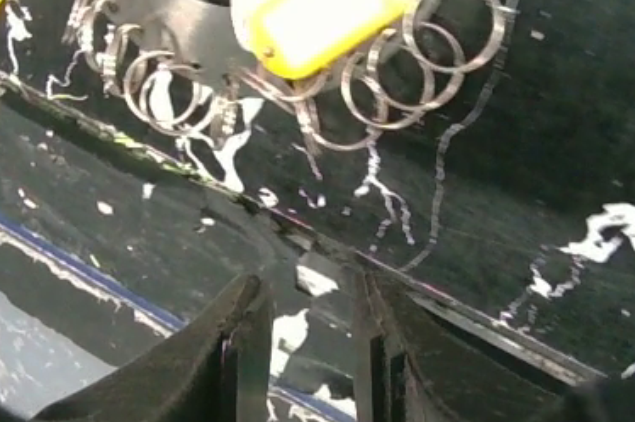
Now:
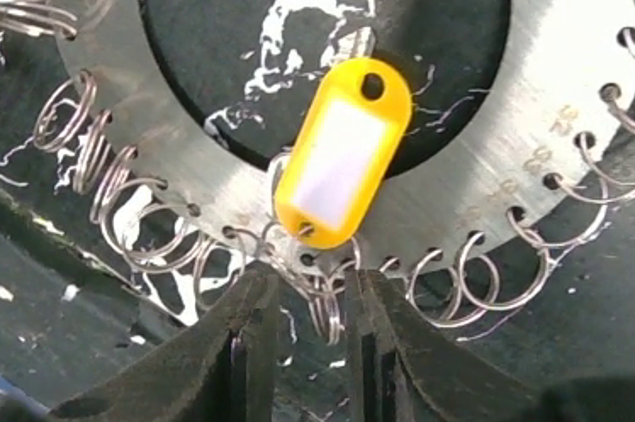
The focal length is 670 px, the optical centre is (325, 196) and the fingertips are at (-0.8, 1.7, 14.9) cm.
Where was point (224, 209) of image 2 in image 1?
[218, 58]
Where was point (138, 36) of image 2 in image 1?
out of view
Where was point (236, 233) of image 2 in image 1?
[234, 78]
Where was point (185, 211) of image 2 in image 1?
[192, 71]
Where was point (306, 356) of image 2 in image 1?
[334, 192]
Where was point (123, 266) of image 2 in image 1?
[171, 147]
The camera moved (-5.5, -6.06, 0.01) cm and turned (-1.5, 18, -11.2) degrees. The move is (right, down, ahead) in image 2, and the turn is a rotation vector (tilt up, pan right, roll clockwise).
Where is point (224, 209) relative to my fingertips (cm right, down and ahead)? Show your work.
In image 1: (218, 58)
Lens distortion: small
Corrected for the turn = (218, 58) rotated by (1.5, -18, 11.2) degrees = (18, -18)
Parallax in y = -18 − 209 = -227 px
Pixels from centre = -18 − 196 = -214 px
Depth = (focal length × move down − pixels from centre × move ahead) / parallax = (670 × (-6.06) − (-214) × 0.01) / (-227) = (-4060.2 − (-2.14)) / (-227) = -4058.06 / (-227) = 17.9 cm
Right of the camera = (x − centre x) × depth / focal length = (224 − 325) × 17.9 / 670 = -2.7 cm
Down from the camera = (y − centre y) × depth / focal length = (209 − 196) × 17.9 / 670 = 0.3 cm
Offset = (right, down, depth) − fingertips = (-2.7, 0.3, 17.9) − (-0.8, 1.7, 14.9) = (-1.9, -1.4, 3.0) cm
Between the fingers? no
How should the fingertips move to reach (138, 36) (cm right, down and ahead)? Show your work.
In image 1: out of view, so can't triangulate
Depth ≈ 16.4 cm
Right of the camera = (x − centre x) × depth / focal length = (138 − 325) × 16.4 / 670 = -4.6 cm
Down from the camera = (y − centre y) × depth / focal length = (36 − 196) × 16.4 / 670 = -3.9 cm
Offset = (right, down, depth) − fingertips = (-4.6, -3.9, 16.4) − (-0.8, 1.7, 14.9) = (-3.8, -5.6, 1.5) cm
Between the fingers? no
